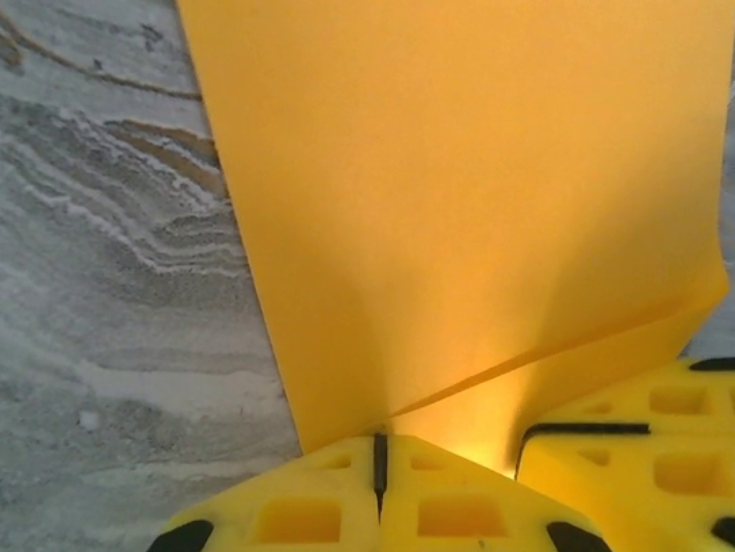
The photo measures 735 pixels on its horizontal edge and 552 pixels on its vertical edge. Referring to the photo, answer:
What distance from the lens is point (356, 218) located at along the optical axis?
0.078 metres

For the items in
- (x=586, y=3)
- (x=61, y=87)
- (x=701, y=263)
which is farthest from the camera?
(x=701, y=263)

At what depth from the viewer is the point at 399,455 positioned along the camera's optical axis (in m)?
0.082

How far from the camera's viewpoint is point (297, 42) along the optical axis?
6.7 cm

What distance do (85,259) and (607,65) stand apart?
8.3 centimetres

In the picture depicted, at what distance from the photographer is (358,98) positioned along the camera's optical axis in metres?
0.072

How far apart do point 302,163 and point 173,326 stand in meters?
0.028

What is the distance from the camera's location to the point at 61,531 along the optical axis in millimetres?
76

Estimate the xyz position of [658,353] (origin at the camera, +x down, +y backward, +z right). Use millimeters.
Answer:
(17, -112, 62)

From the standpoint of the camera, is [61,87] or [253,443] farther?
[253,443]

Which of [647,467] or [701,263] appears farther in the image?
[701,263]

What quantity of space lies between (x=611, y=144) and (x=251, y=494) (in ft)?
0.265

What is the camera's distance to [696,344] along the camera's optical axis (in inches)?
4.77

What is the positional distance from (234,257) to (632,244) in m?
0.075

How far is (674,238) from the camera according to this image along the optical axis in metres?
0.106

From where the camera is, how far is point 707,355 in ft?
0.408

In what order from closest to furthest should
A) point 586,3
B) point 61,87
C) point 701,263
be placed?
point 61,87 < point 586,3 < point 701,263

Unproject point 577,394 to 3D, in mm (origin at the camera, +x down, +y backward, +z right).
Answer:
(24, -108, 43)

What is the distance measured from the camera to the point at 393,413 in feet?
0.302

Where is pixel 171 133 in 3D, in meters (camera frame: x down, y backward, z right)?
(-0.017, -0.064, -0.024)

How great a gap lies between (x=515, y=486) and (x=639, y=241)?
0.057m

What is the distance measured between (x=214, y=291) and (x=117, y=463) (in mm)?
29

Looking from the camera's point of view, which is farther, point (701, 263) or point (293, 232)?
point (701, 263)
